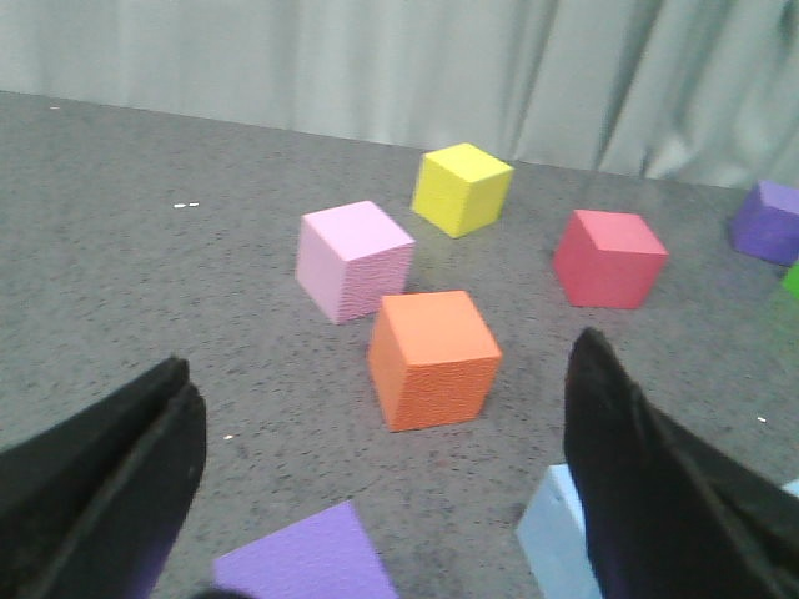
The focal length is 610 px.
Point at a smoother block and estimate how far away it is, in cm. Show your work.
Position in the image: (433, 350)
Endpoints: (429, 294), (440, 423)
Span in pixels = sqrt((440 - 429)**2 + (423 - 294)**2) = 129 px
True span ~ 8.1 cm
Distance from the camera = focal length * true span / span in pixels = 610 * 8.1 / 129 = 38.3 cm
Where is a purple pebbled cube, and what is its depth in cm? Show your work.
Position in the image: (764, 227)
Endpoints: (765, 181), (765, 258)
Span in pixels = 258 - 181 = 77 px
True span ~ 7.9 cm
Distance from the camera = focal length * true span / span in pixels = 610 * 7.9 / 77 = 62.6 cm
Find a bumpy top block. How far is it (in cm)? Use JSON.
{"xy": [462, 186], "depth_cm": 53.3}
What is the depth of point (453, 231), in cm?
55.9
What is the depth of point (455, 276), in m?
0.515
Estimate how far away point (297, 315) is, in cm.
44.4
